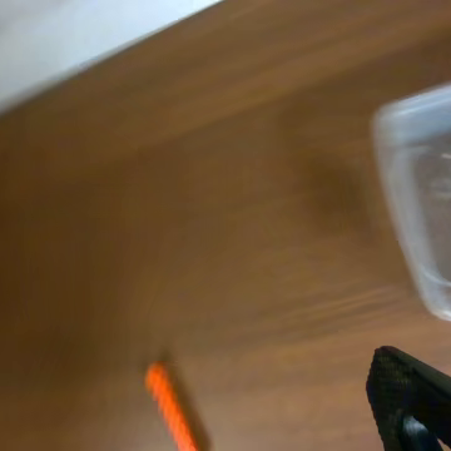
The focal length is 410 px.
The container located at (437, 179) appears at a camera distance of 0.407m.
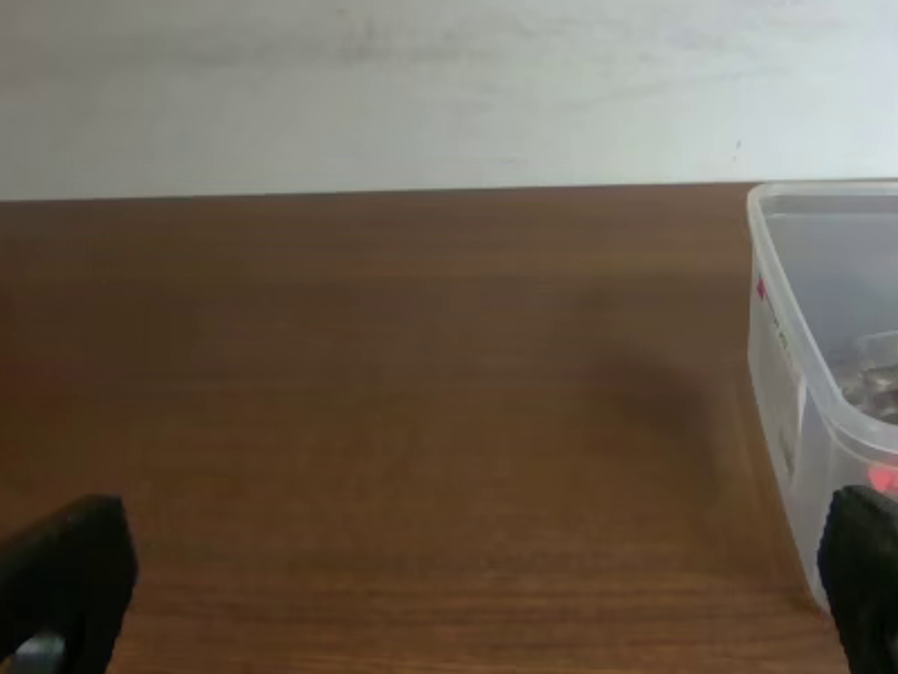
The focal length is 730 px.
The container located at (887, 257) appears at a camera distance of 0.360m.
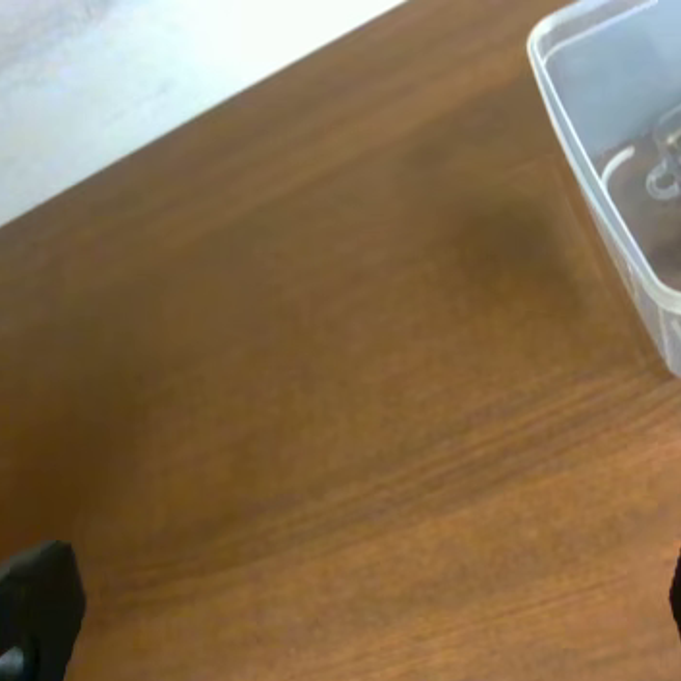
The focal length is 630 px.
The container located at (626, 54) appears at a camera distance of 0.334m.
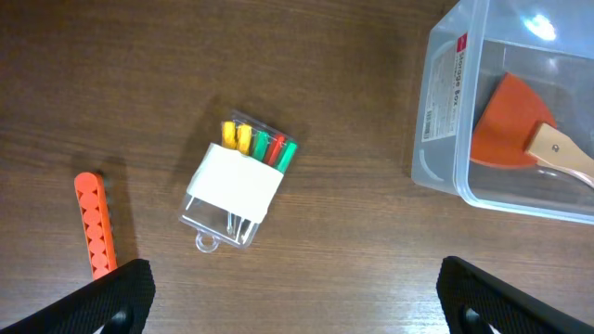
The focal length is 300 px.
The orange scraper located at (518, 140) appears at a camera distance of 0.307m.
